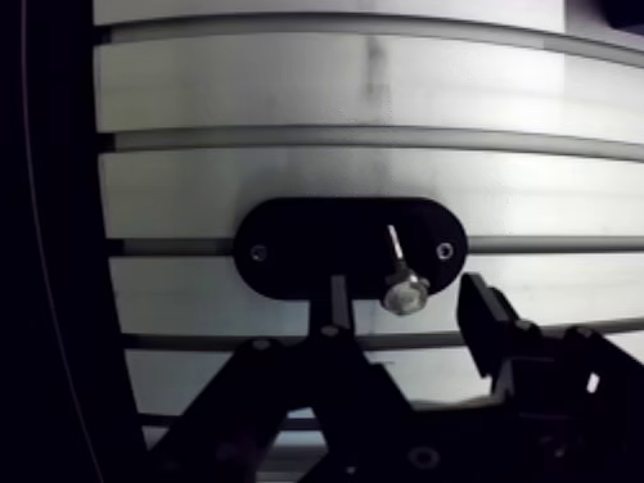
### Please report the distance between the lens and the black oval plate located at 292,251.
The black oval plate located at 292,251 sits about 21.0 cm away.

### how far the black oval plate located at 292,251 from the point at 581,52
About 17.3 cm, straight-line.

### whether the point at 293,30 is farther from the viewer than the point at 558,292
no

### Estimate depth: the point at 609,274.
23.6 cm.

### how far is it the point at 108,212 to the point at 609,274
roughly 25.9 cm

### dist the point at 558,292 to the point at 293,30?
18.4 cm

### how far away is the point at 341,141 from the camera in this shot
It's about 21.6 cm away.

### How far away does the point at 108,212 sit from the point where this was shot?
Roughly 21.5 cm from the viewpoint.

